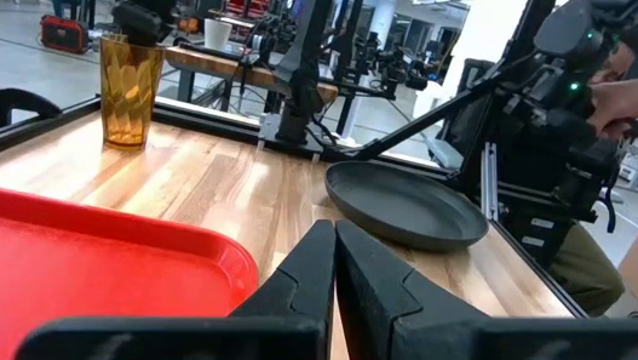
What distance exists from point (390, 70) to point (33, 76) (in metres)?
3.436

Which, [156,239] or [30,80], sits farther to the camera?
[30,80]

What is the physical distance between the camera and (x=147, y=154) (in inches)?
23.26

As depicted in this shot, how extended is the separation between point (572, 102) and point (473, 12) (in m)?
4.761

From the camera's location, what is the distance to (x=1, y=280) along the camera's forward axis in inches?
11.70

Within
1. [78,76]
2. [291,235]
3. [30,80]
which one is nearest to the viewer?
[291,235]

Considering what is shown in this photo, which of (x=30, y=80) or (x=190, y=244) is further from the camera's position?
(x=30, y=80)

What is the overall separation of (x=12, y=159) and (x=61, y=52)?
5.163 m

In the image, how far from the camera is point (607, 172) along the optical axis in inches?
31.45

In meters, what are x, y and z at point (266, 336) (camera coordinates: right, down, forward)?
(-0.005, 0.014, 0.035)

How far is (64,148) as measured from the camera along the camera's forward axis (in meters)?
0.536

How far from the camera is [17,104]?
1.813ft

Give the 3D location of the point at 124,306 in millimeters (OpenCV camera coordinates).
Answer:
(-156, 101, 308)

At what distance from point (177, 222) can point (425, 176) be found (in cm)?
53.9

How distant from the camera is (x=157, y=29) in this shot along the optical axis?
51.1 centimetres

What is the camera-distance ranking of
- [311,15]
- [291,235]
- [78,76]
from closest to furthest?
[291,235]
[311,15]
[78,76]

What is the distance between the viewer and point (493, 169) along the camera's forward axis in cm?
75.9

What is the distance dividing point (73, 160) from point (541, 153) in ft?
2.801

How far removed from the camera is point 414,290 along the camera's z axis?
6.8 centimetres

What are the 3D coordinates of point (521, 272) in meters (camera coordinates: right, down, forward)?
(0.275, 0.125, 0.546)

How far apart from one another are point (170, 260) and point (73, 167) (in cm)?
22.8

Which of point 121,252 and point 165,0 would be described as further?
point 165,0

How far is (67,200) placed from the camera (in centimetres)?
42.2
